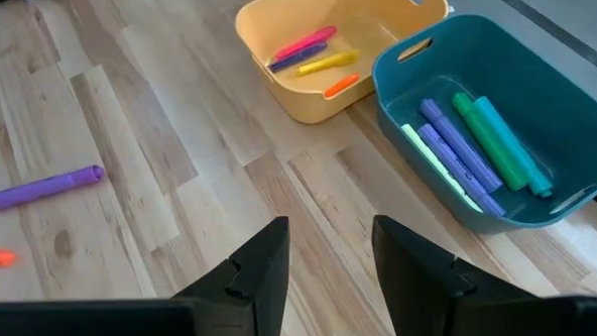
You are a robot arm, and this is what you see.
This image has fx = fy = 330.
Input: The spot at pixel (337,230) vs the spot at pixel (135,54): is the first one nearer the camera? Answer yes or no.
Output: yes
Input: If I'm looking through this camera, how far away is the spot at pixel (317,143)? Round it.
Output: The depth is 37 cm.
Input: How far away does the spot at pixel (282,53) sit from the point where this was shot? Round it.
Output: Roughly 42 cm.
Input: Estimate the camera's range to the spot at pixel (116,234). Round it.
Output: I'd say 34 cm.
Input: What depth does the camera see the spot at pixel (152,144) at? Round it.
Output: Approximately 38 cm.
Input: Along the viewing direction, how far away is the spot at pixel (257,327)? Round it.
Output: About 6 cm.
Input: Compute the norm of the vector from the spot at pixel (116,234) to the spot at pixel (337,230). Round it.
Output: 23 cm or so.
